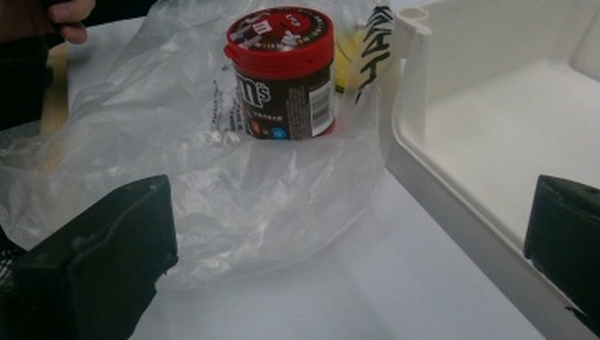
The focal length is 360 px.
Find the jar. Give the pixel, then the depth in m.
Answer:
(283,74), 0.201 m

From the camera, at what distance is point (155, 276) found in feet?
0.259

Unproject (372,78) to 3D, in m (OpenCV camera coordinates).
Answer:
(0.050, -0.064, 0.244)

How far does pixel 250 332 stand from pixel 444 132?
0.580 feet

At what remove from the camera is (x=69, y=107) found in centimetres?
30.5

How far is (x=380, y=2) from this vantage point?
304mm

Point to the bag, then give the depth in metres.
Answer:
(193,158), 0.201 metres

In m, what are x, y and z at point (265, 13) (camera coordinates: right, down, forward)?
(-0.021, -0.098, 0.225)

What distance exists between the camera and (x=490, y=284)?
170 mm

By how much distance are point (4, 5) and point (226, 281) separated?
0.312 m

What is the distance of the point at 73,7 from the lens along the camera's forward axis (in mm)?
306

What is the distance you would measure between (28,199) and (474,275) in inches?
8.41

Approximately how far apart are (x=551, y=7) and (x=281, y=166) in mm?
240

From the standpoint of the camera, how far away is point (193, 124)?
21.6 centimetres

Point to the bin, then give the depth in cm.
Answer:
(528, 133), 23.6 cm

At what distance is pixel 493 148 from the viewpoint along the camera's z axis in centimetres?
22.9

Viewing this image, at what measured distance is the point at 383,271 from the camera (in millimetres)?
179

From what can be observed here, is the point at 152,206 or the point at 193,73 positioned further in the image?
the point at 193,73

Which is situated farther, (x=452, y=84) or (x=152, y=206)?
(x=452, y=84)

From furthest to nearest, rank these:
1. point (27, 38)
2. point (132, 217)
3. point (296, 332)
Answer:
point (27, 38) → point (296, 332) → point (132, 217)
